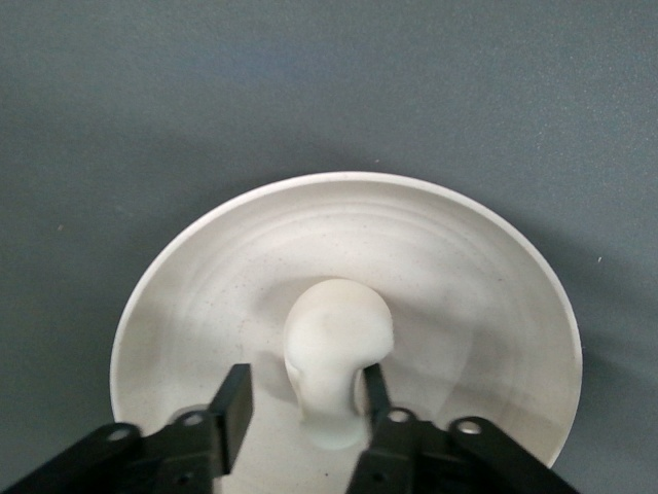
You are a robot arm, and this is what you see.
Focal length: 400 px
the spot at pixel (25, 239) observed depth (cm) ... 17.2
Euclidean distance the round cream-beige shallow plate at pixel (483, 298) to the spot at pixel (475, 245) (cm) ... 2.8
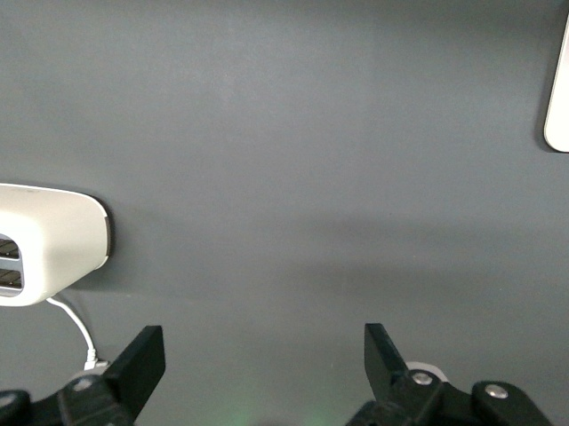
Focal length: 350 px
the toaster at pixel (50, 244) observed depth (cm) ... 44.3
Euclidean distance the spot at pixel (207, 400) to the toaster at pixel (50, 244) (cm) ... 41.6
